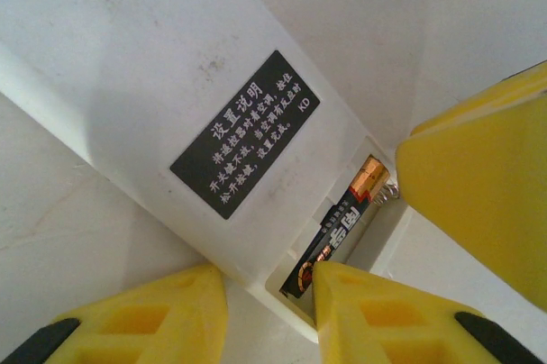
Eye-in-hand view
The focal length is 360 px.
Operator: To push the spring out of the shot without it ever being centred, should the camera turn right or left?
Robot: left
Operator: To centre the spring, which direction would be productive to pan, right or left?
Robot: right
